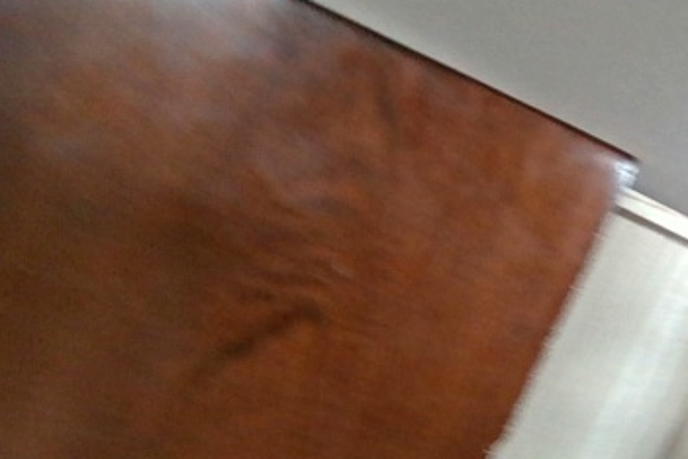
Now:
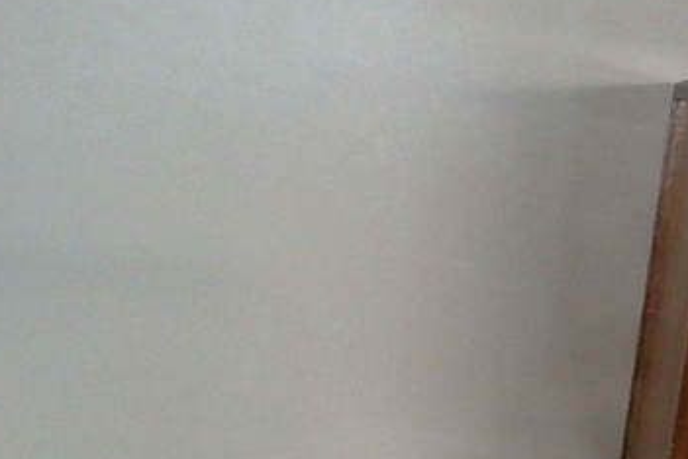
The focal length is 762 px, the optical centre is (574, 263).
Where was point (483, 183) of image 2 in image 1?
out of view
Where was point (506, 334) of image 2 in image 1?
out of view
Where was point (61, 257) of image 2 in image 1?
out of view
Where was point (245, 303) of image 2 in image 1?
out of view
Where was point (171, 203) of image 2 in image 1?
out of view
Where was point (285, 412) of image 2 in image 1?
out of view
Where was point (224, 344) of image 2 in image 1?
out of view
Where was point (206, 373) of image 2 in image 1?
out of view
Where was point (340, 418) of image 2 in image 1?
out of view
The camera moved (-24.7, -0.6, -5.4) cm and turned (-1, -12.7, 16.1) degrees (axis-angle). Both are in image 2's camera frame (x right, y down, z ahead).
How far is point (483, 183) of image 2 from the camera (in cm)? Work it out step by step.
In image 1: out of view, so can't triangulate
Depth by eye ≈ 59.0 cm
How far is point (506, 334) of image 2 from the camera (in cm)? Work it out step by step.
In image 1: out of view, so can't triangulate
Depth by eye ≈ 61.5 cm
